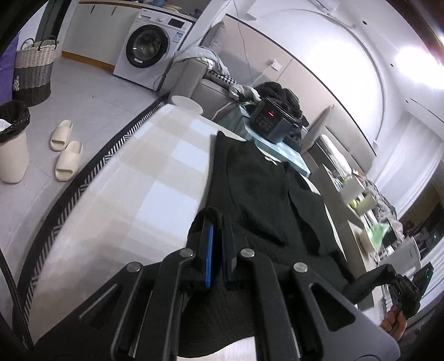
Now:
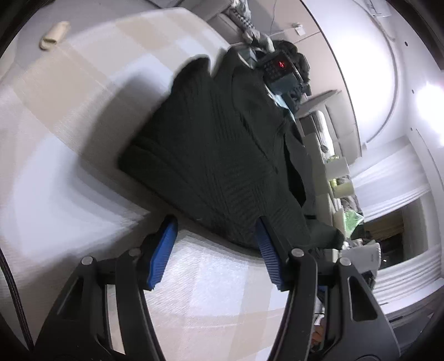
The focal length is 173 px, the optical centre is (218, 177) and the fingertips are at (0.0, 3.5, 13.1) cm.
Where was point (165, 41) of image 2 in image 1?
[163, 158]
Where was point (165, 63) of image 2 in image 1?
[173, 186]
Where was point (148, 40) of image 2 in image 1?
[150, 165]
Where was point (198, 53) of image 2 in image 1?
[193, 157]
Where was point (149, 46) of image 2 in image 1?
[153, 171]
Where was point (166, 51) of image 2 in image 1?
[168, 171]
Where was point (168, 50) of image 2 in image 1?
[169, 169]
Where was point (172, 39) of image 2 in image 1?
[168, 153]
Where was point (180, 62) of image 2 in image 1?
[183, 178]
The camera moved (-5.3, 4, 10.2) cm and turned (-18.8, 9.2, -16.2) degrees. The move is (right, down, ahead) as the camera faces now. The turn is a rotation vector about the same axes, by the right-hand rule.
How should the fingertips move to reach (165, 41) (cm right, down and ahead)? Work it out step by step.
Same point in image 1: (163, 158)
Lens distortion: too large to triangulate
Estimated depth ≈ 16.5 cm
Right of the camera ≈ -7.0 cm
Down from the camera ≈ -17.8 cm
Offset = (right, down, depth) − fingertips = (-7.0, -17.8, 16.5) − (0.0, 3.5, 13.1) = (-7.0, -21.3, 3.4) cm
Between the fingers? no
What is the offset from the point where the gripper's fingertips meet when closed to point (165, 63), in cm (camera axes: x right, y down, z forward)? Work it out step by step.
Same point in image 1: (173, 186)
Lens distortion: too large to triangulate
Estimated depth ≈ 15.7 cm
Right of the camera ≈ -6.0 cm
Down from the camera ≈ -12.9 cm
Offset = (right, down, depth) − fingertips = (-6.0, -12.9, 15.7) − (0.0, 3.5, 13.1) = (-6.0, -16.4, 2.6) cm
Between the fingers? no
